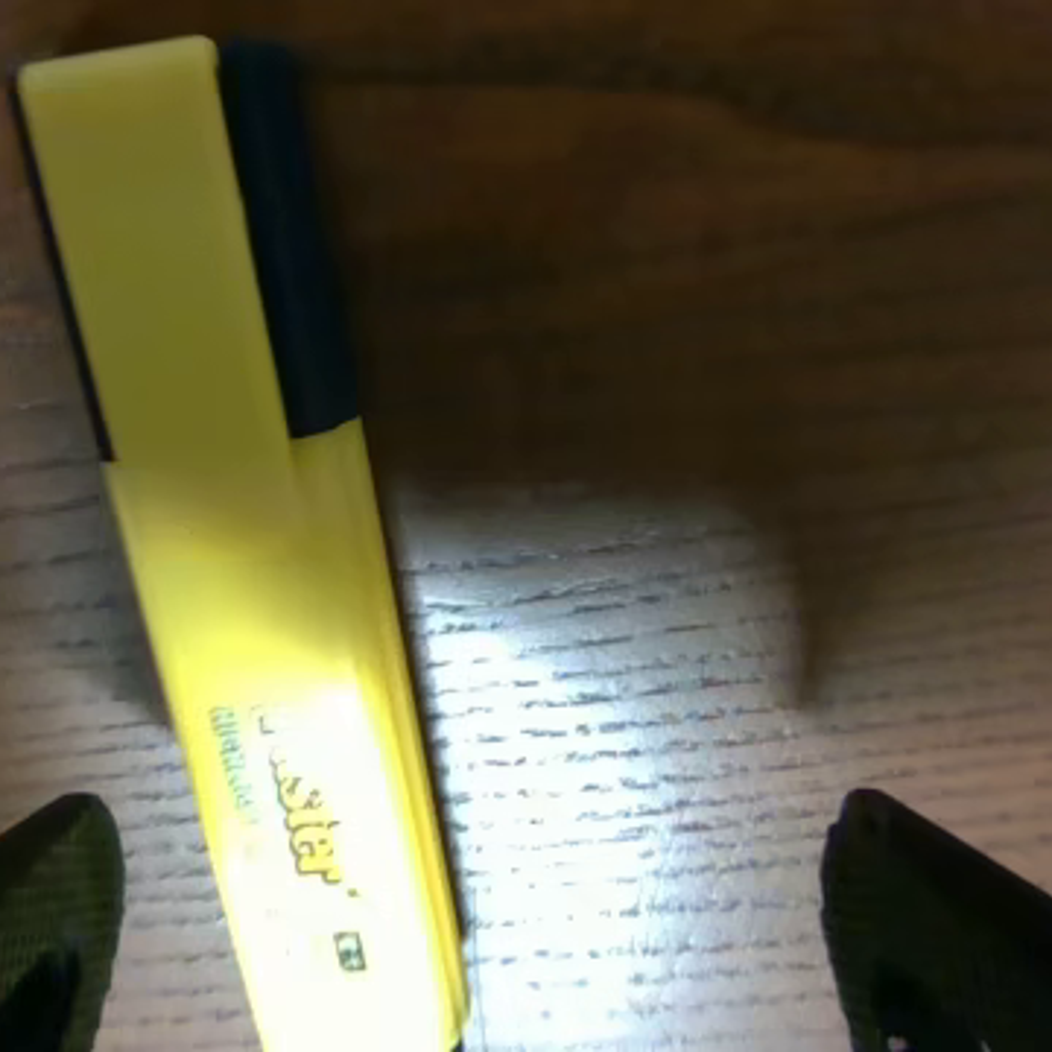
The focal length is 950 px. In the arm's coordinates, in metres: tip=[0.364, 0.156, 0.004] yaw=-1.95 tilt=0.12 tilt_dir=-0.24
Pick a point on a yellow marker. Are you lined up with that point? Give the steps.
Yellow marker: at (235, 471)
Where the gripper would land: (466, 780)
Gap right in the picture ≈ -0.021 m
Gap up in the picture ≈ 0.040 m
Picture right, in the arm's axes = (cos(yaw), sin(yaw)) = (cos(-1.95), sin(-1.95)) = (-0.370, -0.929)
Picture up, in the arm's axes = (-sin(yaw), cos(yaw)) = (0.929, -0.370)
Move = gap right · picture right + gap up · picture up = -0.021 · (-0.370, -0.929) + 0.040 · (0.929, -0.370) = (0.045, 0.005) m
New position = tip + move = (0.364, 0.156) + (0.045, 0.005) = (0.409, 0.161) m
Distance to move = √(0.045² + 0.005²) = 0.045 m
Lined up (within 0.02 m)? 0.045 ≥ 0.02, so no
